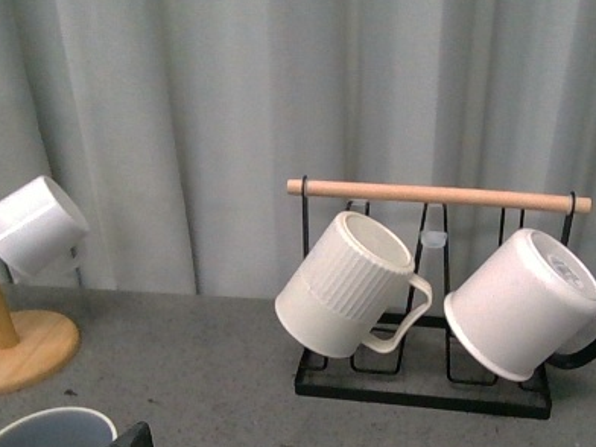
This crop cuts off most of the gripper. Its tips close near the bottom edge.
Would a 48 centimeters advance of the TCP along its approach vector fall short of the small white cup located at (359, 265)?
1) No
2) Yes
1
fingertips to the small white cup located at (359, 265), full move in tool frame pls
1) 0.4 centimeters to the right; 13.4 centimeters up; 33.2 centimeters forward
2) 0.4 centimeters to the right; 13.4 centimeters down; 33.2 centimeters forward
2
